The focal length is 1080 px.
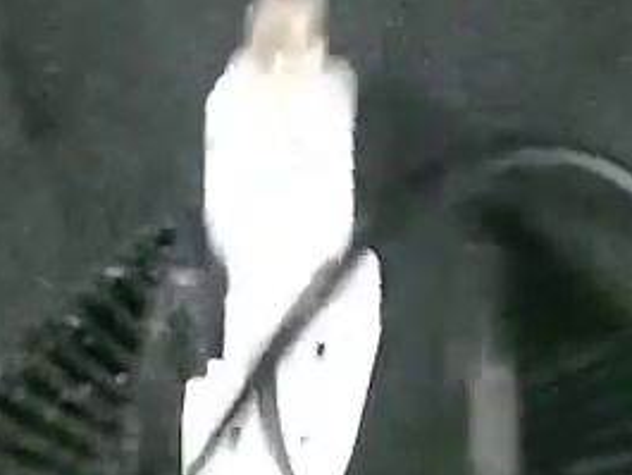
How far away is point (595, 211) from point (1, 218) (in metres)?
0.108

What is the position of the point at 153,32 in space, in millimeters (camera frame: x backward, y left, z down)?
(-176, 27, -34)

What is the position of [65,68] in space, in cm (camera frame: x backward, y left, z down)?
(-17.9, 4.2, -2.8)

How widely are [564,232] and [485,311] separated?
3.77 inches

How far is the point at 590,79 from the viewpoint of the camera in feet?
0.605

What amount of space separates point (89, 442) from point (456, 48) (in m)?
0.106

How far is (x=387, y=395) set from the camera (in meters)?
0.222

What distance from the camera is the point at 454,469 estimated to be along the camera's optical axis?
9.21 inches

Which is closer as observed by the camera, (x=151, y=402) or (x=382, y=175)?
(x=151, y=402)

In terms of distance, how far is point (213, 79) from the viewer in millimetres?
181

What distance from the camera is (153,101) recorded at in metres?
0.183

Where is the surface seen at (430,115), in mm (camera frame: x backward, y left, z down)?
(-187, -20, -21)

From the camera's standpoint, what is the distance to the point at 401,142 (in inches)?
7.47

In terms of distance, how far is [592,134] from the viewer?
0.191 meters

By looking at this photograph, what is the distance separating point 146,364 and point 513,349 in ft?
0.114

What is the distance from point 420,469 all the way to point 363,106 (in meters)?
0.086

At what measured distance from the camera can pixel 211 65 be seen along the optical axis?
7.08 inches

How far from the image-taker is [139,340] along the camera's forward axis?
10.7 centimetres

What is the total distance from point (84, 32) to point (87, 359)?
0.281 feet

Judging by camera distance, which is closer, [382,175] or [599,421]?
[599,421]
